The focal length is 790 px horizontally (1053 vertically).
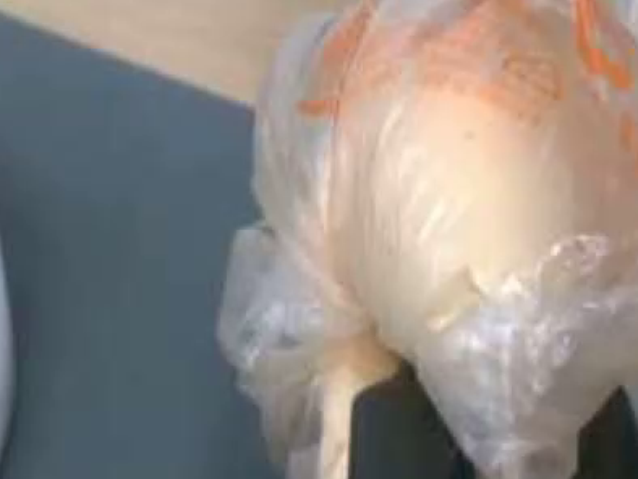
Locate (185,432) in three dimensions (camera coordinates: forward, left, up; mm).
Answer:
(221, 37, -41)

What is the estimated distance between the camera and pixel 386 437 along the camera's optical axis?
11.1 cm

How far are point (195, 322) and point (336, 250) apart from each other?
0.416 feet

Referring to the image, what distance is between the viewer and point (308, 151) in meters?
0.136

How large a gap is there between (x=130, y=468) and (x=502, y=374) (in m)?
0.141

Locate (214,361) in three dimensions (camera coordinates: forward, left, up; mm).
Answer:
(238, 31, -28)

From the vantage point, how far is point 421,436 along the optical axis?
11.1cm

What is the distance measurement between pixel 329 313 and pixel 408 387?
0.019 m

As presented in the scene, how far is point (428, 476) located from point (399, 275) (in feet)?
0.075

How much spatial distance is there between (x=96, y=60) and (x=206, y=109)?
2.50 inches

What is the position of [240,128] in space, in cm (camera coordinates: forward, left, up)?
(31.5, 2.9, 3.1)

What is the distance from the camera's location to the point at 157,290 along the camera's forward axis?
0.855ft

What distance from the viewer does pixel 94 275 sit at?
268 millimetres

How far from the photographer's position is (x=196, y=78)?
34.5cm

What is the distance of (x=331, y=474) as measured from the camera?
0.411 feet

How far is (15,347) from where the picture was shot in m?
0.250

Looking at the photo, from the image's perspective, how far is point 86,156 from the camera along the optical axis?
0.312 meters

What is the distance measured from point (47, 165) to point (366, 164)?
216mm
